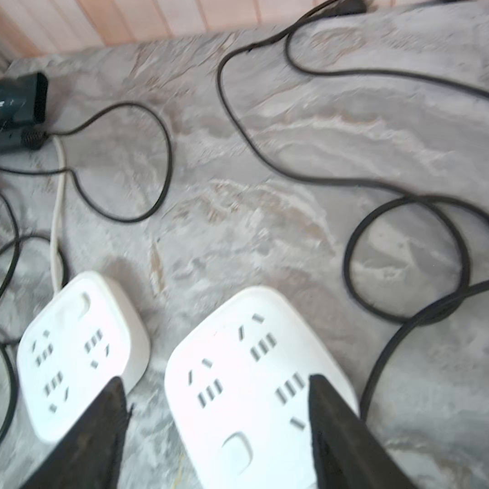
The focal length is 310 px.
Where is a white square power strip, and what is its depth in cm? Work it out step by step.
Position in the image: (241, 366)
Edges: (187, 454), (328, 353)
Size in the image = sqrt((328 - 187)**2 + (454 - 353)**2) = 173 px
True size ~ 9.9 cm
Distance from the camera = focal length * true size / size in the image = 310 * 9.9 / 173 = 17.7 cm
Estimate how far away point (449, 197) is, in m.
0.207
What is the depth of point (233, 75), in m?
0.341
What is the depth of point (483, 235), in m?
0.192
